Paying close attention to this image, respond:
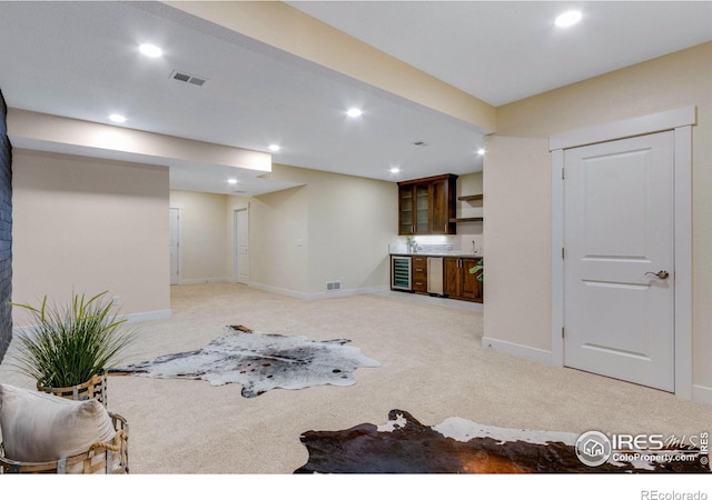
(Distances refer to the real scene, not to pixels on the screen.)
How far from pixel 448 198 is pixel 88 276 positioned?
6151 millimetres

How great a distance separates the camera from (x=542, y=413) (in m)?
2.35

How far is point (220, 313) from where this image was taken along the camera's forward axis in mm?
5551

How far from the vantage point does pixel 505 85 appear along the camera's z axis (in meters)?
3.17

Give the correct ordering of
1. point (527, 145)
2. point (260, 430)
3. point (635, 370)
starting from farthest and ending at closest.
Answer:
point (527, 145) > point (635, 370) > point (260, 430)

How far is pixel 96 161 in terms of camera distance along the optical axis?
479 centimetres

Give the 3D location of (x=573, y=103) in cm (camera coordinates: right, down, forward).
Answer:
(190, -127, 315)

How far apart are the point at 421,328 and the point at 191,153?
12.7ft

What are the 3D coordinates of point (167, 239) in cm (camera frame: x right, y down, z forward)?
(-282, -16, 539)

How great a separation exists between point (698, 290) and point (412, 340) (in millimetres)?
2486

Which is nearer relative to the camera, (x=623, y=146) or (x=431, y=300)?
(x=623, y=146)

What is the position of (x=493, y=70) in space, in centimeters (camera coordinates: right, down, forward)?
(111, -145, 291)

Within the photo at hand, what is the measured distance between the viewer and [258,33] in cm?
203

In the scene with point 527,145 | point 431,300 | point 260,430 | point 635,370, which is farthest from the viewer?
point 431,300

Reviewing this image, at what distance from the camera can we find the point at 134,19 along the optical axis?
2.26 m

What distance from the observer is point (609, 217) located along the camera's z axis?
295 cm

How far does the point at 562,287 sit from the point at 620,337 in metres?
0.56

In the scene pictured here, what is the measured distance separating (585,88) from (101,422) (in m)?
3.85

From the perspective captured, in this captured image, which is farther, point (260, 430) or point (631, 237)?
point (631, 237)

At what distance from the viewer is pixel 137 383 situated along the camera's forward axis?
9.35 ft

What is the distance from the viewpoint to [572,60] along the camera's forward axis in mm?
2742

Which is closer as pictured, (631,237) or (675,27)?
(675,27)

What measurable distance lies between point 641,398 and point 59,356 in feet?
11.3
